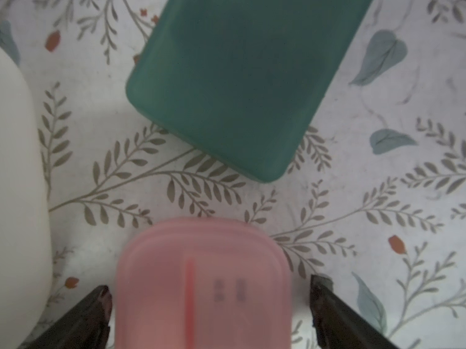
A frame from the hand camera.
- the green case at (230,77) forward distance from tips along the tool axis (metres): 0.030
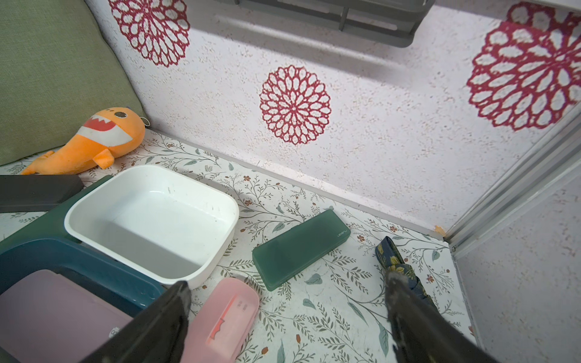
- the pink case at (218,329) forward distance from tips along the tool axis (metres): 0.103
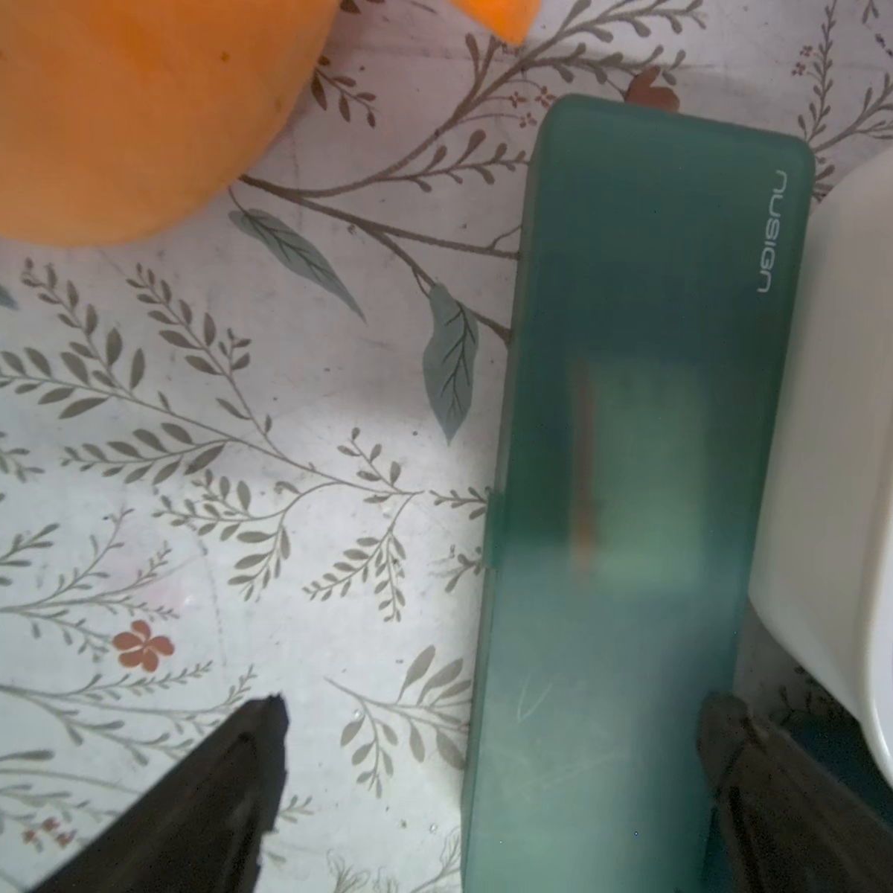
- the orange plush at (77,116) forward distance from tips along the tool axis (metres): 0.042
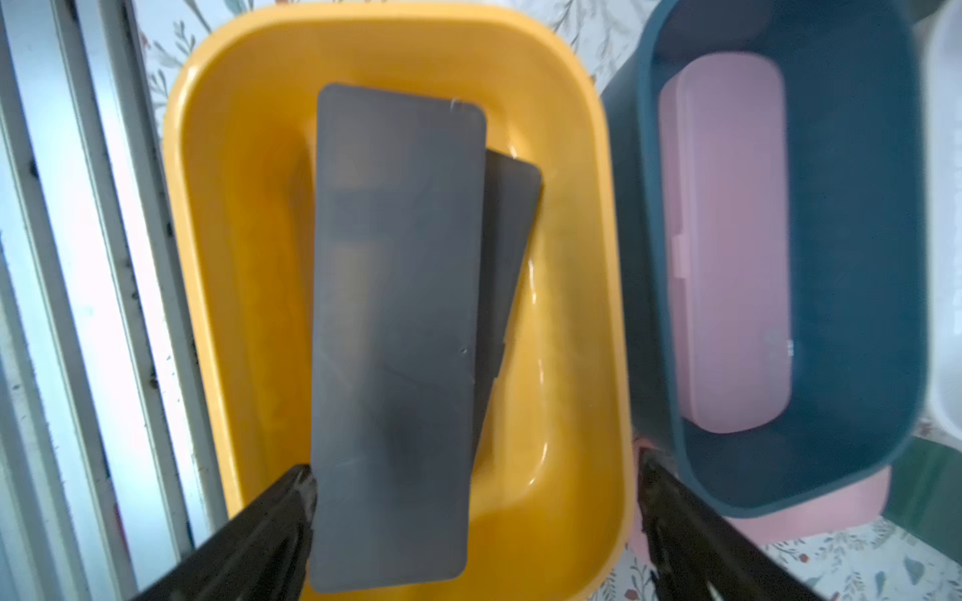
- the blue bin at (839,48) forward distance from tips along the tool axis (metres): 0.166
